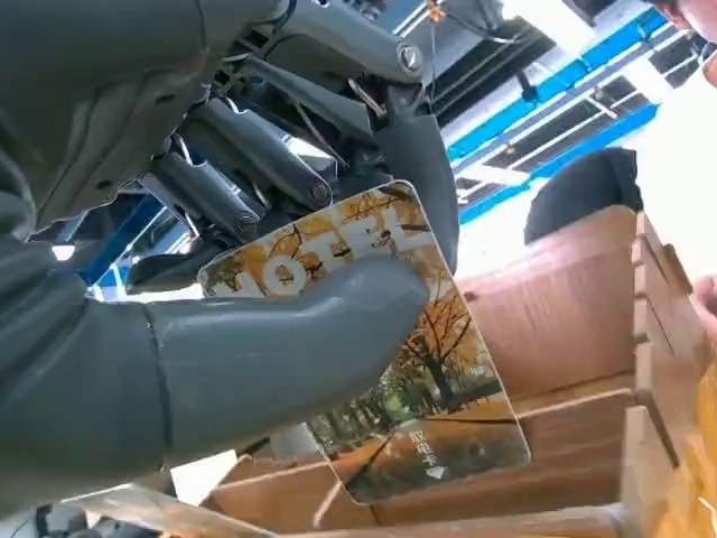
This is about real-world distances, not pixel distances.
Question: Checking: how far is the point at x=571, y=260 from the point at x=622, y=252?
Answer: approximately 2.2 cm

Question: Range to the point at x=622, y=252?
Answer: approximately 20.4 cm

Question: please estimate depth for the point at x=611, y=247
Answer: approximately 20.7 cm

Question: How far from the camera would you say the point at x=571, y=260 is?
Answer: approximately 21.7 cm

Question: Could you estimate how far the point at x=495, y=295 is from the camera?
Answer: approximately 23.9 cm

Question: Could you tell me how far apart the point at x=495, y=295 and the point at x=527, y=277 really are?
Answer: approximately 1.9 cm

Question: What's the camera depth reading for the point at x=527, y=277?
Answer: approximately 23.0 cm

